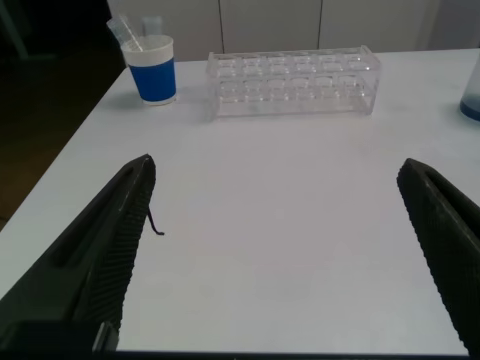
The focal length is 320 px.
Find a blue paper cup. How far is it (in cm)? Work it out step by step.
Location: (150, 63)
Opposite edges: (146, 36), (151, 104)
Size in pixels = √((151 − 146)² + (104 − 36)²) = 68 px
True size ≈ 10.4 cm
Distance from the camera = focal length × true size / size in pixels = 320 × 10.4 / 68 = 48.9 cm
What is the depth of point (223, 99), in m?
0.47
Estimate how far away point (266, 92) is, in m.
0.46
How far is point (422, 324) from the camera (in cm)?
24.3
